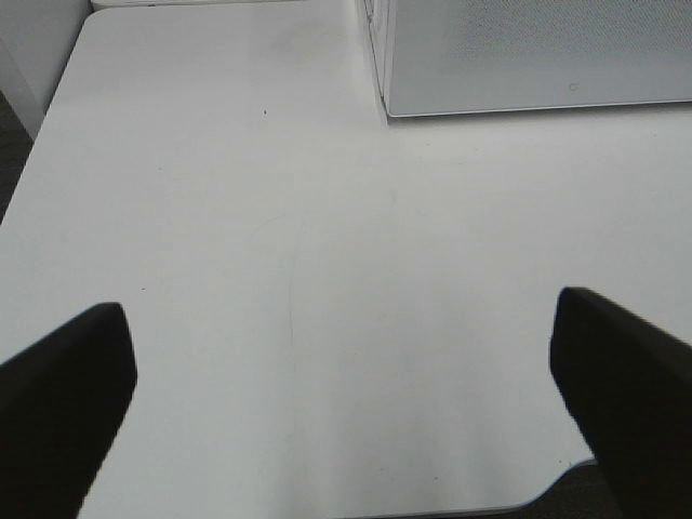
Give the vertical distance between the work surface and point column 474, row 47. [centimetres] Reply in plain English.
Its height is 8.5 cm.
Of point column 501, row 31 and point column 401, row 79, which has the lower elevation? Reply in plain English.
It's point column 401, row 79.
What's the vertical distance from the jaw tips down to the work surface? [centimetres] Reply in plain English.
The tips are 23.9 cm up.
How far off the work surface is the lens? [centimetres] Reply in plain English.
It's 35.3 cm up.
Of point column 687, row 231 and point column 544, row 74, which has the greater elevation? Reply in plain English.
It's point column 544, row 74.
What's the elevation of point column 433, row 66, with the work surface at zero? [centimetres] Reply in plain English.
Its height is 6.9 cm.
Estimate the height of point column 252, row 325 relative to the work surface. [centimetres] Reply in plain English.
Its height is 0.0 cm.
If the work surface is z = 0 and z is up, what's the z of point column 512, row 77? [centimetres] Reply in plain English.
Its height is 5.1 cm.
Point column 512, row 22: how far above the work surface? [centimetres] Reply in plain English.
Its height is 10.6 cm.
